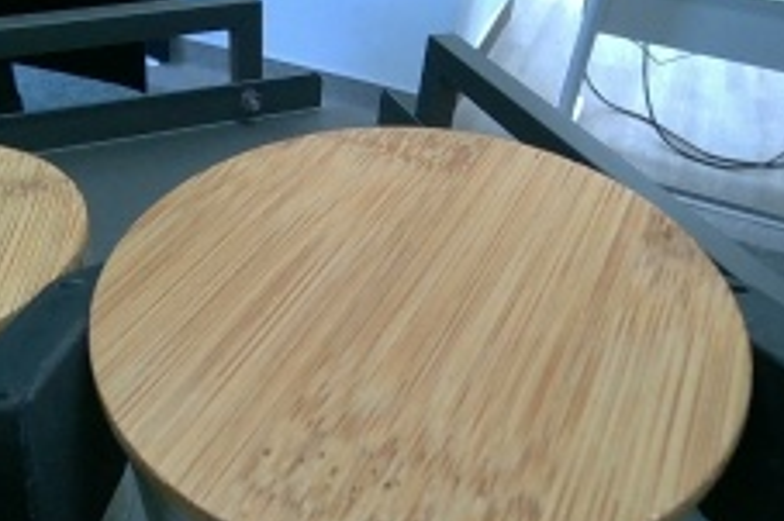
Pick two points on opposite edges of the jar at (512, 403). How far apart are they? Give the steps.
Real size ≈ 5.0 cm
Edges: (105, 403), (747, 403)
Size in the image = 747 - 105 = 642 px
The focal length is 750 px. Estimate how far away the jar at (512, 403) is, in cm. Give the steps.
Distance = focal length * real size / size in the image = 750 * 5.0 / 642 = 5.8 cm
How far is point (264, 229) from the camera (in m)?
0.073
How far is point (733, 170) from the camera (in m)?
1.708
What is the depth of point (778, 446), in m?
0.072
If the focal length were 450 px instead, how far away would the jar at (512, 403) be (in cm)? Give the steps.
Distance = focal length * real size / size in the image = 450 * 5.0 / 642 = 3.5 cm
